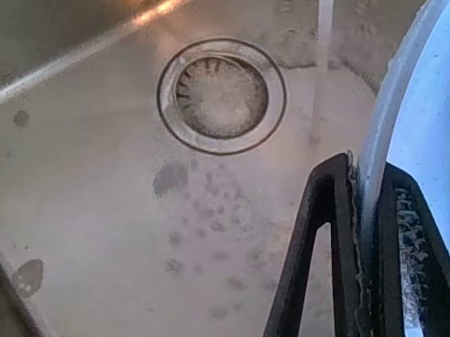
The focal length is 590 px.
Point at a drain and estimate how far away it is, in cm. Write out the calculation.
Position in the image: (219, 93)
Opposite edges: (158, 96), (285, 96)
Apparent span = 285 - 158 = 127 px
True span ≈ 11.6 cm
Distance = focal length * true span / apparent span = 590 * 11.6 / 127 = 53.9 cm
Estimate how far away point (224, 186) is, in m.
0.521
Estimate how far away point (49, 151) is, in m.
0.515
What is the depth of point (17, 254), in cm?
48.6
